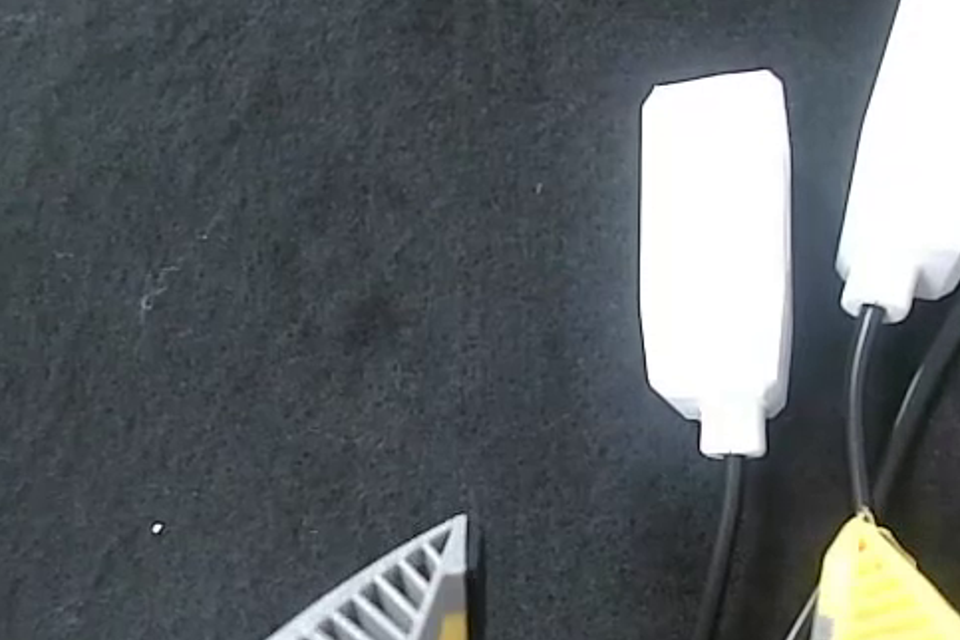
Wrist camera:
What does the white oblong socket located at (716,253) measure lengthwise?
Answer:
58 mm.
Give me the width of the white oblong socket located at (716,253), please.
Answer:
22 mm.
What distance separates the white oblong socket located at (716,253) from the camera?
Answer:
138 mm.
